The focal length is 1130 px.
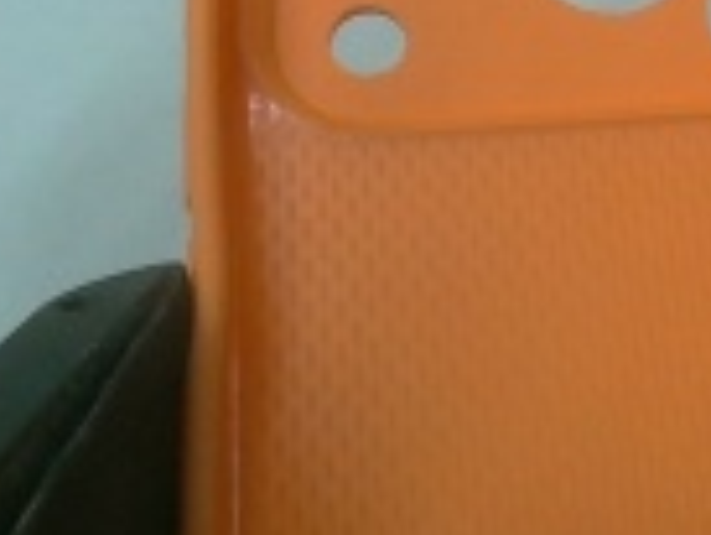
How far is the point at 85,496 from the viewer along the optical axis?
7.6cm

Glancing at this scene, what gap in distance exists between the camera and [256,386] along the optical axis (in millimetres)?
93

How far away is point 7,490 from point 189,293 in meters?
0.026

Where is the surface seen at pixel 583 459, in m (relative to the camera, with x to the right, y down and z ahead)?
(0.018, 0.015, 0.088)

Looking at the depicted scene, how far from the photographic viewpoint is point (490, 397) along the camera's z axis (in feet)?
0.298

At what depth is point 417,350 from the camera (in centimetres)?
9.3

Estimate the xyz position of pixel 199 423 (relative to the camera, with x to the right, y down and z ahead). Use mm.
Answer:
(-11, 12, 89)

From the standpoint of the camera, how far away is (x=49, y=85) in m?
0.208

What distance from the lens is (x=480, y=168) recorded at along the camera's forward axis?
9.7 cm

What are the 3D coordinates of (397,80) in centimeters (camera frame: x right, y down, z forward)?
(0.4, -1.7, 10.1)

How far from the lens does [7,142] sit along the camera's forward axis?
20.2 centimetres

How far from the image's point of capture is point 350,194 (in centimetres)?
9.7

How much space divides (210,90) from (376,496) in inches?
1.40

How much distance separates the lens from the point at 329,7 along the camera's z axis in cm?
10.3

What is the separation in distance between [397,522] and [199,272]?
0.025 meters

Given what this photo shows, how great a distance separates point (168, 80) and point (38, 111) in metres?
0.023
